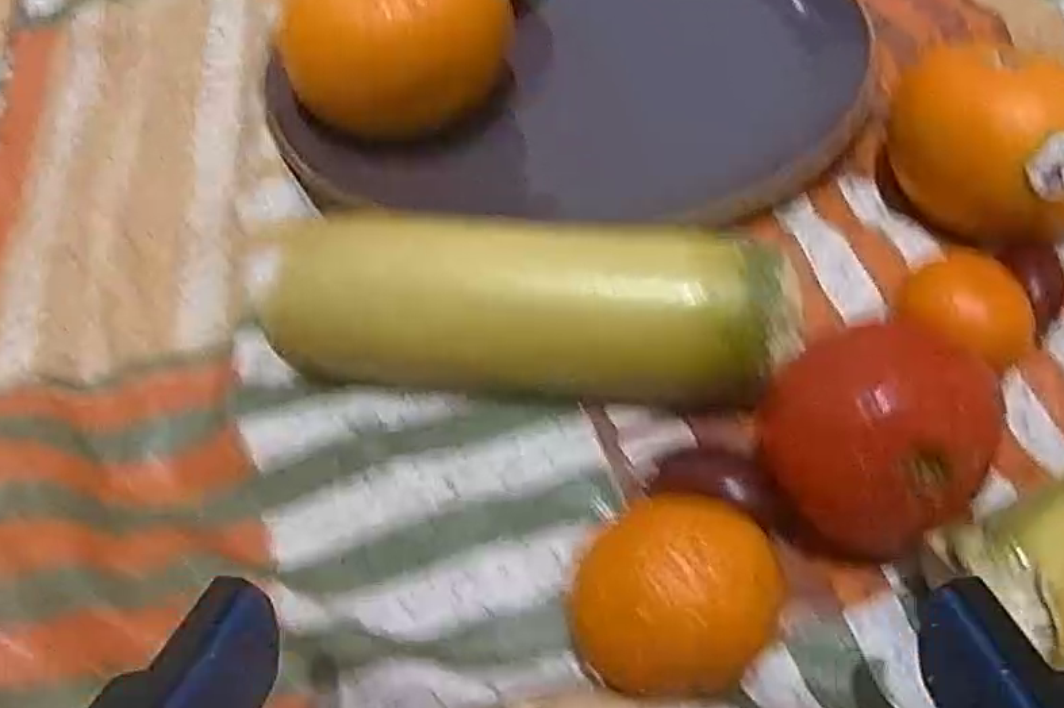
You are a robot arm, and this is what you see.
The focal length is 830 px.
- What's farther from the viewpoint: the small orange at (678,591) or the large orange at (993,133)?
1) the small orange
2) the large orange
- 2)
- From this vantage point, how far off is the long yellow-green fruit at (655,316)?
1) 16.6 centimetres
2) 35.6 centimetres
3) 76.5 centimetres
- 1)
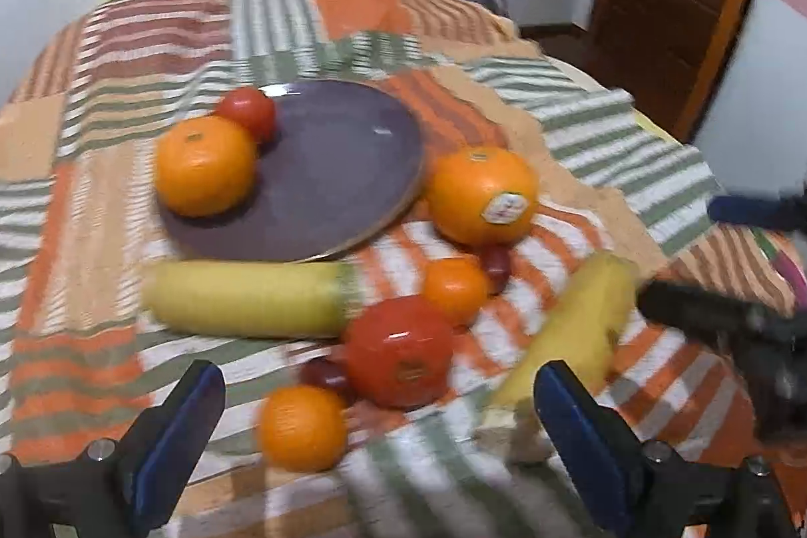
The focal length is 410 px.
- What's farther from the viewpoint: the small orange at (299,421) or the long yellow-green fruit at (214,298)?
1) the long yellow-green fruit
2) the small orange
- 1)
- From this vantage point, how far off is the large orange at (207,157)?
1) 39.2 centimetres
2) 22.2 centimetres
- 2)
